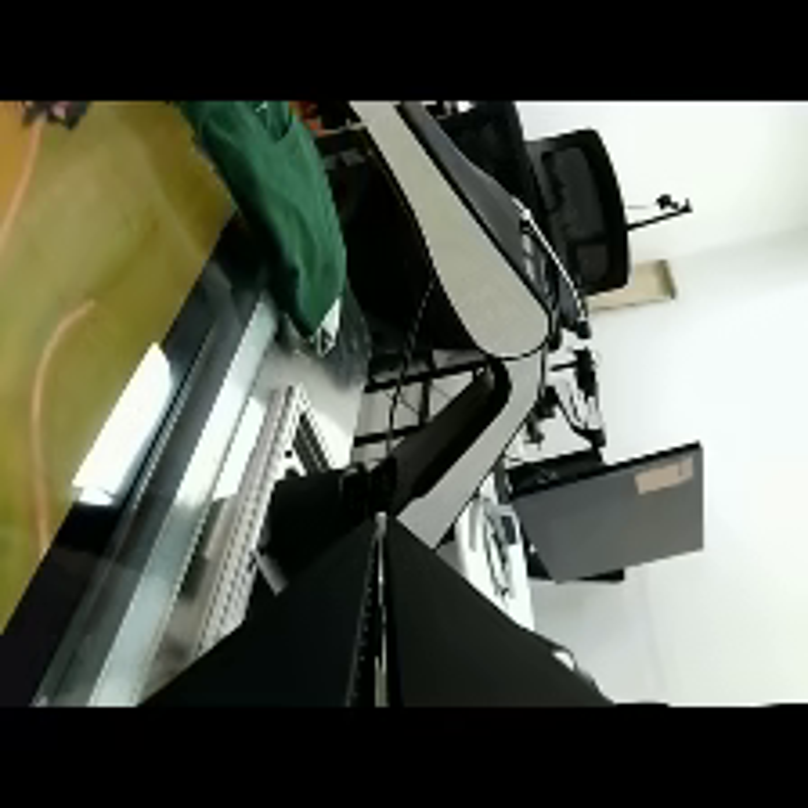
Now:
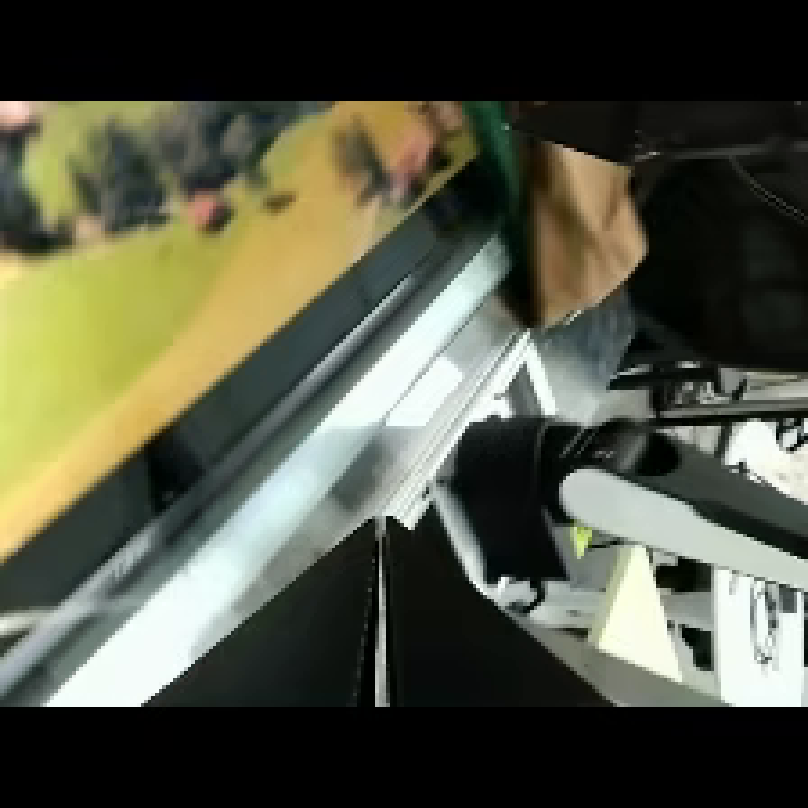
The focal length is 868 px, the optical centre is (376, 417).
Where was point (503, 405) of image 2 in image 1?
[294, 459]
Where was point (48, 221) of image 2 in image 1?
out of view
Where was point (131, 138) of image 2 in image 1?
out of view
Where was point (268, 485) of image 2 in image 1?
[133, 605]
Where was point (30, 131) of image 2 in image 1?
out of view
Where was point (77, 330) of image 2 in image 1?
out of view
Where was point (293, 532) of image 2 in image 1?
[160, 639]
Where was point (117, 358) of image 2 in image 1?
out of view
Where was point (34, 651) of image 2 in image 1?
out of view
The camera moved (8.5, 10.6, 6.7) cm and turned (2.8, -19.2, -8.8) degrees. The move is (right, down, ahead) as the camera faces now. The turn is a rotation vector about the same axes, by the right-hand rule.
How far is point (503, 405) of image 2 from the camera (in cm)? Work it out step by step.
In image 1: (294, 459)
Lens distortion: small
With the camera's turn undone = (294, 459) rotated by (-2.8, 19.2, 8.8) degrees = (579, 513)
Parallax in y = 513 − 405 = 108 px
Pixels from centre = 513 − 417 = 96 px
Depth = (focal length × move down − pixels from centre × move ahead) / parallax = (868 × 10.6 − 96 × 6.7) / 108 = (9200.8 − 643.2) / 108 = 8557.6 / 108 = 79.2 cm
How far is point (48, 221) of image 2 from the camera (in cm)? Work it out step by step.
In image 1: out of view, so can't triangulate
Estimated depth ≈ 45.1 cm
